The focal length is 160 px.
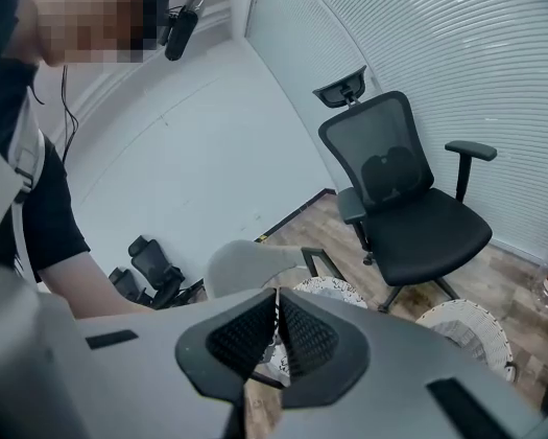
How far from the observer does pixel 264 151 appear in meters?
1.91

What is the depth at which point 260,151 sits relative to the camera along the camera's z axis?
1902 mm

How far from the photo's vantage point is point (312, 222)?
1.95 metres

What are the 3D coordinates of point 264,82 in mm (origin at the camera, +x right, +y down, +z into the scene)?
(-137, -1733, 1605)

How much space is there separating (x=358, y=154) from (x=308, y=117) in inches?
45.33

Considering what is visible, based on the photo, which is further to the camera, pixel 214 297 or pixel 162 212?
pixel 162 212

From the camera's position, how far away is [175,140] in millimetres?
1652

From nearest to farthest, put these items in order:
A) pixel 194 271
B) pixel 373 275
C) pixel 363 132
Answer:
pixel 363 132, pixel 373 275, pixel 194 271

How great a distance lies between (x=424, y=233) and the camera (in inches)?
19.78

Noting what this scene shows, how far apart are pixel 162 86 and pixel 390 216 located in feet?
8.86

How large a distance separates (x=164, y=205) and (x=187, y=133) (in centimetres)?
96.3

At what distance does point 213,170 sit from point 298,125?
124.4 cm

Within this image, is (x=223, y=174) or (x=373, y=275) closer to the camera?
(x=373, y=275)

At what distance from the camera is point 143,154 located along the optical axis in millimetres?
1599

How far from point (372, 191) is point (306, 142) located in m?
1.51

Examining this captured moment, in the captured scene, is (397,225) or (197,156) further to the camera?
(197,156)

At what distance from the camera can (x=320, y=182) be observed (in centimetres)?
222.0

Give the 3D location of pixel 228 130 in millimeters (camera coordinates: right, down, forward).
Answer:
(-573, -1090, 1743)

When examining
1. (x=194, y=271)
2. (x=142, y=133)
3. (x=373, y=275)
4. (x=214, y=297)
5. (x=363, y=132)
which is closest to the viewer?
(x=214, y=297)

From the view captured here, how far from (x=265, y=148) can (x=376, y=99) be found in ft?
4.82

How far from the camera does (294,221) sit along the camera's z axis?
7.300ft

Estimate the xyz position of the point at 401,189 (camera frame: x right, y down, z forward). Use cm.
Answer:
(68.6, -15.6, 69.8)

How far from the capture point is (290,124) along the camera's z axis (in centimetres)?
185.5
